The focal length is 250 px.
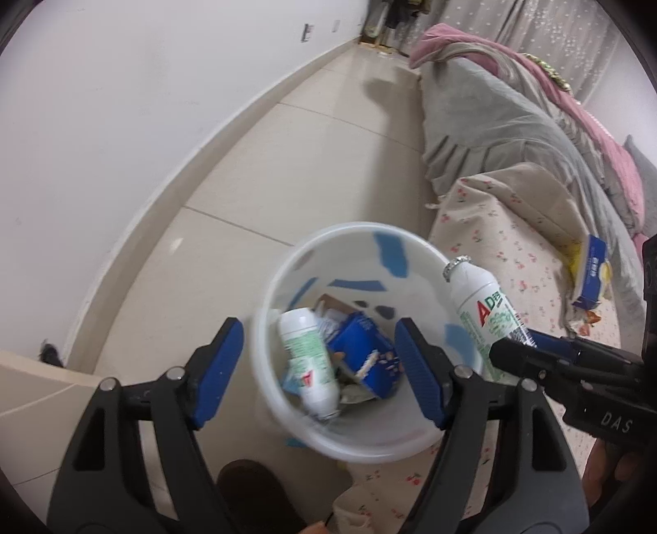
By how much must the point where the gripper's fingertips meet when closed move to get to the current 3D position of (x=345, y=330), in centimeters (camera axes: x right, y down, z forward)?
(2.8, 3.8, 11.9)

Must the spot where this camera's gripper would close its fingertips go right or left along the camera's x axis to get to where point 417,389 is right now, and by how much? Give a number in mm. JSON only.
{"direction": "right", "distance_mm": 38}

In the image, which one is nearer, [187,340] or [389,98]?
[187,340]

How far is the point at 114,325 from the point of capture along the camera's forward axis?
376 millimetres

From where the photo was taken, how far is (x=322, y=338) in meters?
0.26

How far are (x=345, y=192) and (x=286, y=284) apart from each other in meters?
0.51

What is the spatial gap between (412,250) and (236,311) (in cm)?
35.4

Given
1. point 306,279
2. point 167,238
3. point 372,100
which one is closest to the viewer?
point 306,279

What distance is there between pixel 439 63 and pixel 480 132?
792 mm

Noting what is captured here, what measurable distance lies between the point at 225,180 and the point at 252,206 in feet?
0.38

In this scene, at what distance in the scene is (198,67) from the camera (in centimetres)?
36.5

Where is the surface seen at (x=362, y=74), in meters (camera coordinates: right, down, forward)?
(0.261, -1.093, 1.195)

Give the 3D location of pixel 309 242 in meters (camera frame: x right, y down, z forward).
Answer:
(-0.006, -0.012, 0.186)

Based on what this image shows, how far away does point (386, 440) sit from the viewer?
0.15 metres

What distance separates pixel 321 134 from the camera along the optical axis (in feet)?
2.51

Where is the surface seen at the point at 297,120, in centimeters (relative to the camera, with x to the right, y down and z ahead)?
(-7.1, -47.5, 78.2)

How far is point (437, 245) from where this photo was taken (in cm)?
31.2

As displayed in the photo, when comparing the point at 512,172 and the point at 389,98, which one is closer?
the point at 512,172

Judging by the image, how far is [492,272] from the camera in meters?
0.21

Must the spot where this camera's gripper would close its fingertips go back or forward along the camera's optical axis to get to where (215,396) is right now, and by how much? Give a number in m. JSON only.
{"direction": "back", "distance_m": 0.054}

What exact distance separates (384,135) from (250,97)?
1.647ft

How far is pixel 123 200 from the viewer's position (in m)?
0.35

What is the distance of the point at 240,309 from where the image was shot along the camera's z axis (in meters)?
0.46

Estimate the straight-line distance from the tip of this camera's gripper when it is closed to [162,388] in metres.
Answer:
0.09

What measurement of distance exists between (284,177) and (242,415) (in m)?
0.56

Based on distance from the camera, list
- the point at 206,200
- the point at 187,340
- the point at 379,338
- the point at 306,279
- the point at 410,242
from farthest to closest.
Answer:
the point at 206,200
the point at 187,340
the point at 379,338
the point at 306,279
the point at 410,242

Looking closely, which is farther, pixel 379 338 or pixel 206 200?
pixel 206 200
